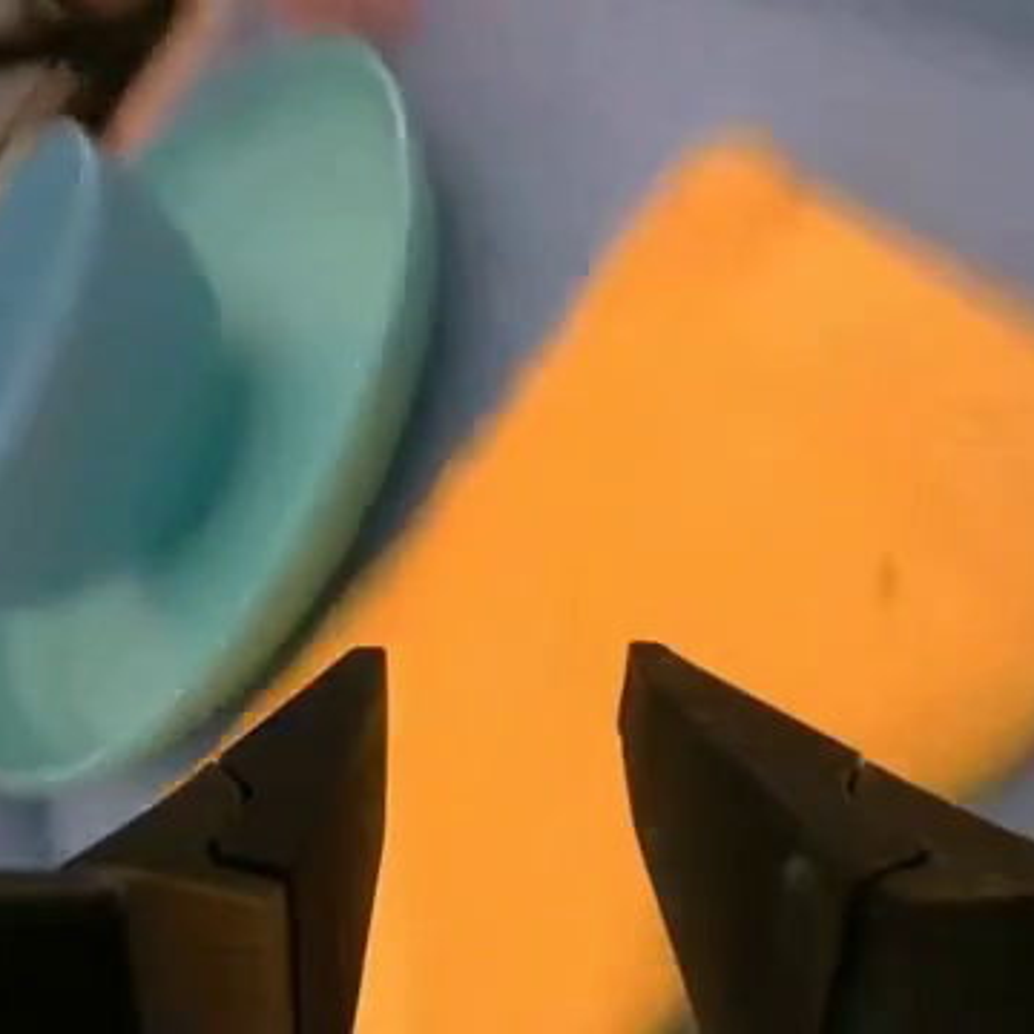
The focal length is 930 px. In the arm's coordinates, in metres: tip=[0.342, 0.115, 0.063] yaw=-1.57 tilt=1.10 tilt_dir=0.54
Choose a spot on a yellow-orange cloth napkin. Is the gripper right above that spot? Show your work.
Yellow-orange cloth napkin: pixel (822, 475)
Going straight down, the gripper lands at: (783, 779)
Error right in the image ≈ 0.018 m
Error up in the image ≈ 0.050 m
Image right, in the arm's axes = (cos(yaw), sin(yaw)) = (cos(-1.57), sin(-1.57)) = (0.001, -1.000)
Image up, in the arm's axes = (-sin(yaw), cos(yaw)) = (1.000, 0.001)
Move = error right · image right + error up · image up = 0.018 · (0.001, -1.000) + 0.050 · (1.000, 0.001) = (0.050, -0.018) m
New position = tip + move = (0.342, 0.115) + (0.050, -0.018) = (0.392, 0.097) m
Distance to move = √(0.050² + (-0.018)²) = 0.053 m
Lined up (within 0.02 m)? 0.053 ≥ 0.02, so no
